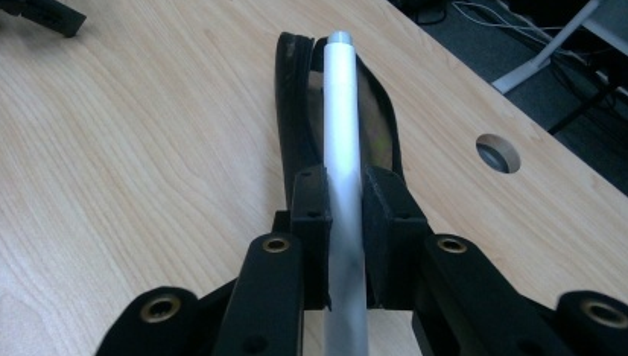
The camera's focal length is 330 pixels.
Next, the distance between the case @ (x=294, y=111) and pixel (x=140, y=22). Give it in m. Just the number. 0.22
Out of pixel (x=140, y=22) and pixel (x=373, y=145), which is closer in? pixel (x=373, y=145)
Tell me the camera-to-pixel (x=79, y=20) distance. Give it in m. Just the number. 0.28
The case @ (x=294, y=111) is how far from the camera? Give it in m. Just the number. 0.22
